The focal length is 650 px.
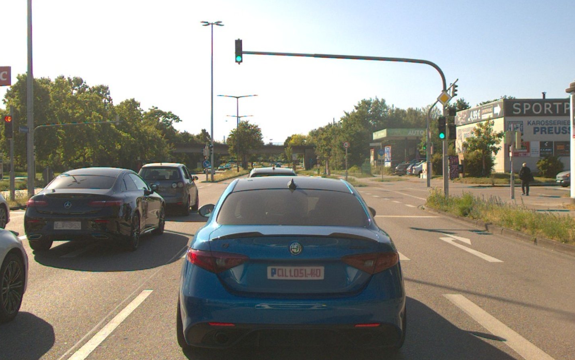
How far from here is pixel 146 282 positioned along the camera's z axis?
860cm

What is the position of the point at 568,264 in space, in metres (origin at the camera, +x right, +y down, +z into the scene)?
(4.70, 1.34, 10.82)

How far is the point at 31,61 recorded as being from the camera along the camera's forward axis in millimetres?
25456

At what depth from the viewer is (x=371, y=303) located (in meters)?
4.59

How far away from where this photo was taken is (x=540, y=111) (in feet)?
181

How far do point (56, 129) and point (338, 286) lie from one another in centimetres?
7105

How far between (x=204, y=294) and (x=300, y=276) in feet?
2.27

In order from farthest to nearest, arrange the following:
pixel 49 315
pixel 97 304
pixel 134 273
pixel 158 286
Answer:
pixel 134 273 → pixel 158 286 → pixel 97 304 → pixel 49 315

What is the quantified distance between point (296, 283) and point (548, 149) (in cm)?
5551

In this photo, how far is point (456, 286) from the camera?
8.56 m

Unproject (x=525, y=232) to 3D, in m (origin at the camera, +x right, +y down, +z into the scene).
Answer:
(5.42, 1.13, 14.79)

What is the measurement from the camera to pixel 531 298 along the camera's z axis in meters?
7.88

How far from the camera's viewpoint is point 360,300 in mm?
4582

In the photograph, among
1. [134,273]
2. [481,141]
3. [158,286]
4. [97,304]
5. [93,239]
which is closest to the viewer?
[97,304]

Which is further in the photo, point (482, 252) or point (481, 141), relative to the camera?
point (481, 141)

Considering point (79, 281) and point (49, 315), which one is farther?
point (79, 281)

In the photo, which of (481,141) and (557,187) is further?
(481,141)

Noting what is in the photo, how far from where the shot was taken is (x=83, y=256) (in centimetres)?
1104

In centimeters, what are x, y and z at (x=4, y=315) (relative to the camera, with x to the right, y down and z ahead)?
(-269, 122, 622)

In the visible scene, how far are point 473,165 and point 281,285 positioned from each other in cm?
5241

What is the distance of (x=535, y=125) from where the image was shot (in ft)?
182

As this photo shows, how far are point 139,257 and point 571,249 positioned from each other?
7.98 metres

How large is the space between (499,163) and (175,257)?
5017cm
